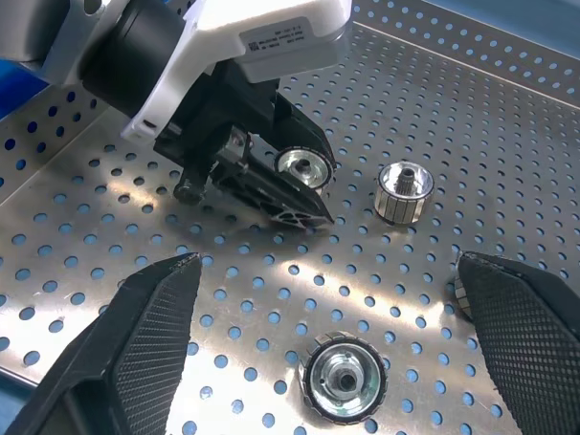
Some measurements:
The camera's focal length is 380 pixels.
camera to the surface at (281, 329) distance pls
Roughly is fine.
That's 20 centimeters.

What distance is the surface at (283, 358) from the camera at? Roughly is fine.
About 19 centimeters.

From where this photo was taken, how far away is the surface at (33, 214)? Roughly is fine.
About 21 centimeters.

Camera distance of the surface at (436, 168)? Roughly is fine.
About 30 centimeters.

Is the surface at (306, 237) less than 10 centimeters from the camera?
no

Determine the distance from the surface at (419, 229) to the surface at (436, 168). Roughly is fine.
Estimated: 7 centimeters.

